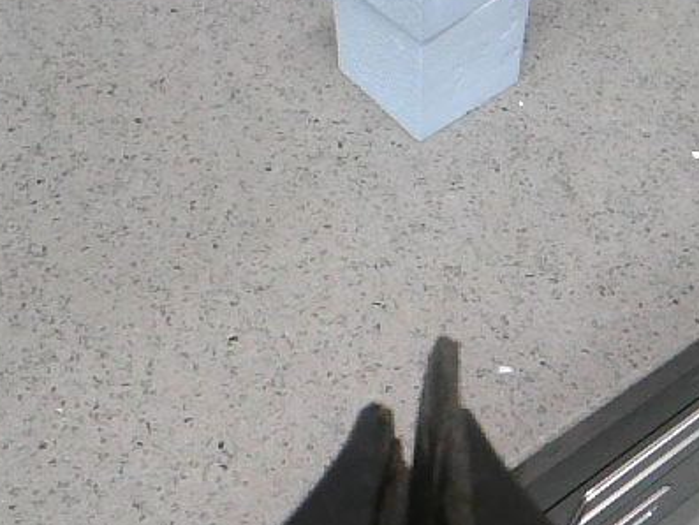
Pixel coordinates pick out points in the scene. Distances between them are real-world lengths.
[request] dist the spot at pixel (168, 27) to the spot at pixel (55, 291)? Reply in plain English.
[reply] Looks like 15.0 centimeters.
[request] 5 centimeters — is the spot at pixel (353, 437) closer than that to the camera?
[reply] No.
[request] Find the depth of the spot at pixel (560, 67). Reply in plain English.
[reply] Approximately 39.9 centimeters.
